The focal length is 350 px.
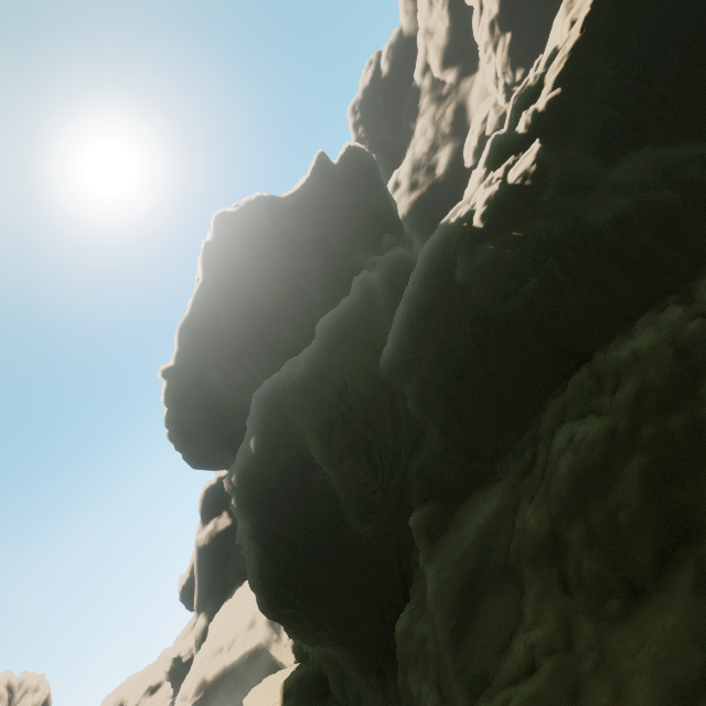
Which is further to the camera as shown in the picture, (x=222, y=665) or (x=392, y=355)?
(x=222, y=665)

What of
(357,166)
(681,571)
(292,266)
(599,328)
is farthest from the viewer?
(357,166)

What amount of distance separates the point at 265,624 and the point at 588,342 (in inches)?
3237

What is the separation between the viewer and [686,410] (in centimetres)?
1009

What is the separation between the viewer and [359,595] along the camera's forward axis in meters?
22.2

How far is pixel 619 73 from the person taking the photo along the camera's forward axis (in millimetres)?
16812

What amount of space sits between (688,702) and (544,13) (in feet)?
237

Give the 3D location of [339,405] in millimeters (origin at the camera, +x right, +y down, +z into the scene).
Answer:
(-846, 3215, 21656)

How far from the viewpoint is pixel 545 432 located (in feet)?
50.9

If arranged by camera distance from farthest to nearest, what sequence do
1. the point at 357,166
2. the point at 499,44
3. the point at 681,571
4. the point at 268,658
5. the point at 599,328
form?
the point at 268,658
the point at 499,44
the point at 357,166
the point at 599,328
the point at 681,571

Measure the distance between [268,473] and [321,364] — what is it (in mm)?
7564

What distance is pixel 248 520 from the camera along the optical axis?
22469 mm

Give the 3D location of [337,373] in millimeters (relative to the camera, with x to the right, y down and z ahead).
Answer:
(-995, 1270, 21969)

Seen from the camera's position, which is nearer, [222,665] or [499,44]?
[499,44]

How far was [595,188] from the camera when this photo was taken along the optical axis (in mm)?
16406

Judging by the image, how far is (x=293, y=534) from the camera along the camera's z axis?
22.1 meters

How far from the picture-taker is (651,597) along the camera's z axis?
30.7 ft

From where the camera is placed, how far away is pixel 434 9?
68.4 m

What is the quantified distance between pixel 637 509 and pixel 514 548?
504 centimetres

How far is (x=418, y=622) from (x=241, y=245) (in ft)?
124

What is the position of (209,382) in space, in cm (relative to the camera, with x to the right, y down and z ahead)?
(-1848, 375, 4531)

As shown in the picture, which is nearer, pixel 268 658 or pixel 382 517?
pixel 382 517

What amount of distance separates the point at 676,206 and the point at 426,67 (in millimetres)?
86486
